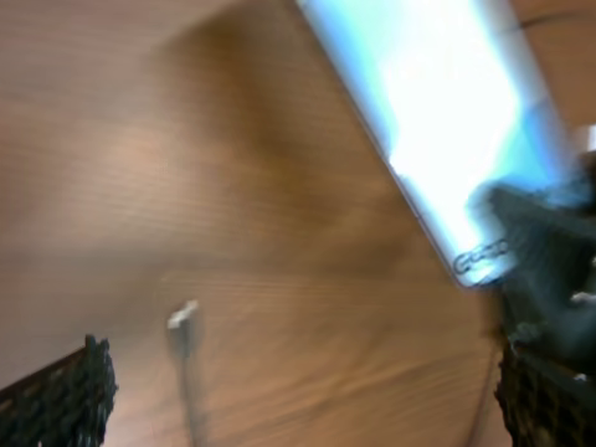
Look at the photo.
Looking through the camera, the spot at [494, 99] is about 6.9 inches away.
Looking through the camera, the spot at [9, 55] is about 8.0 inches away.
Looking through the camera, the spot at [389, 57] is about 6.6 inches away.
Looking through the camera, the spot at [299, 190] is about 11.6 inches away.
Looking through the camera, the spot at [389, 412] is about 14.3 inches away.
Looking through the camera, the spot at [365, 193] is about 12.8 inches away.
Along the camera's viewing axis, the spot at [390, 415] is 14.3 inches out.
The Euclidean distance from the spot at [299, 190] to the spot at [9, 55] measures 7.1 inches.
